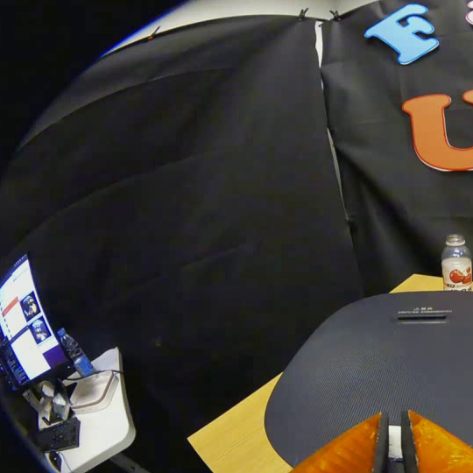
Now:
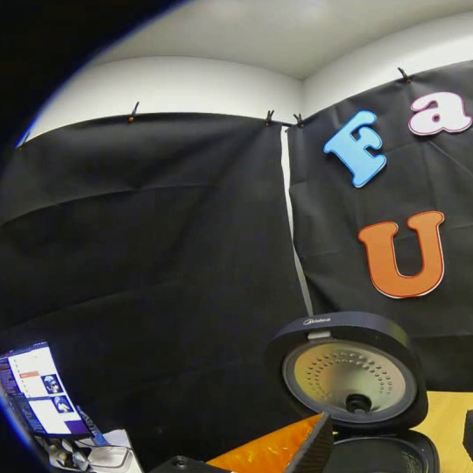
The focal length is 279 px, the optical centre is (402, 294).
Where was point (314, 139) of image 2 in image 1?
[354, 28]
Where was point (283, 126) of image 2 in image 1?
[317, 21]
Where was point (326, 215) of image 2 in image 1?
[364, 89]
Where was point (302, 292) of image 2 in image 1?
[331, 163]
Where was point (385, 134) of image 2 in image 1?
[438, 23]
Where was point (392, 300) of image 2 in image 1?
[439, 172]
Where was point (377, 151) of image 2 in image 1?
[429, 35]
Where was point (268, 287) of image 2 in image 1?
[292, 164]
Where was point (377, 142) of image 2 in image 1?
[429, 28]
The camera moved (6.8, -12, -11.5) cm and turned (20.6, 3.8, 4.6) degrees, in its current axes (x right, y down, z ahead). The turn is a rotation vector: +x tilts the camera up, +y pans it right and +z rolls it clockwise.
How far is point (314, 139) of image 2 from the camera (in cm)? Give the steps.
Match in image 1: (354, 28)
Lens distortion: too large to triangulate
Depth by eye ≈ 102.0 cm
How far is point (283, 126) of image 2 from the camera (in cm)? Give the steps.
Match in image 1: (317, 21)
Lens distortion: too large to triangulate
Depth by eye ≈ 104.9 cm
